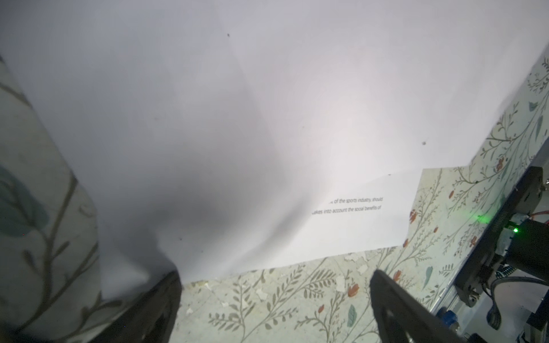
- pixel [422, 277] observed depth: 8.1 in.
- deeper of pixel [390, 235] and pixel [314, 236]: Pixel [390, 235].
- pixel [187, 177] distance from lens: 3.5 in.
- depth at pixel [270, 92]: 3.7 in.
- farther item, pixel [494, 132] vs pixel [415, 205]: Pixel [494, 132].
